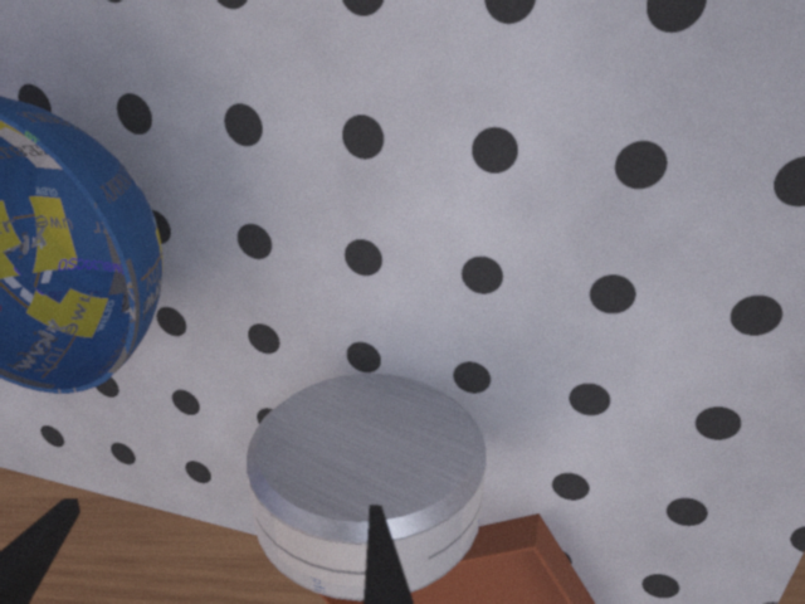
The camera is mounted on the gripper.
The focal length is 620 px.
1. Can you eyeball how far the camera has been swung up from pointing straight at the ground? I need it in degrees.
32
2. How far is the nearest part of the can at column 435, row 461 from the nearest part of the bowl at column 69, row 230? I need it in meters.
0.052
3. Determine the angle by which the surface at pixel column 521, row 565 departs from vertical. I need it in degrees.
90
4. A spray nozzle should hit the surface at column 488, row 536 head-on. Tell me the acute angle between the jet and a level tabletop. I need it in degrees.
0
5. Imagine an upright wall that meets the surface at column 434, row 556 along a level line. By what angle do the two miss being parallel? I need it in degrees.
41
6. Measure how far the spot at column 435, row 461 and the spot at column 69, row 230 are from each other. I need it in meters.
0.182
